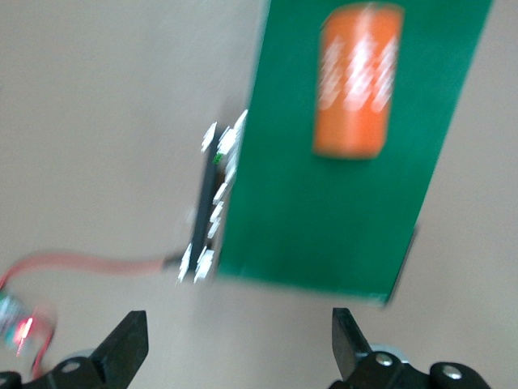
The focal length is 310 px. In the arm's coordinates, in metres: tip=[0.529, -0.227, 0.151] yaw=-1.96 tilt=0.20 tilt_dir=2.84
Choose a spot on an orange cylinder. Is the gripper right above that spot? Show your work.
Orange cylinder: at (360, 32)
Going straight down, the gripper lands at: (246, 244)
Error right in the picture: about 0.077 m
Error up in the picture: about 0.148 m
Picture right, in the arm's axes = (cos(yaw), sin(yaw)) = (cos(-1.96), sin(-1.96)) = (-0.379, -0.925)
Picture up, in the arm's axes = (-sin(yaw), cos(yaw)) = (0.925, -0.379)
Move = error right * picture right + error up * picture up = 0.077 * (-0.379, -0.925) + 0.148 * (0.925, -0.379) = (0.108, -0.127) m
Target = tip + move = (0.529, -0.227) + (0.108, -0.127) = (0.637, -0.354) m
Length of the move = sqrt(0.108^2 + (-0.127)^2) = 0.167 m
Lined up (within 0.02 m)? 0.167 >= 0.02, so no
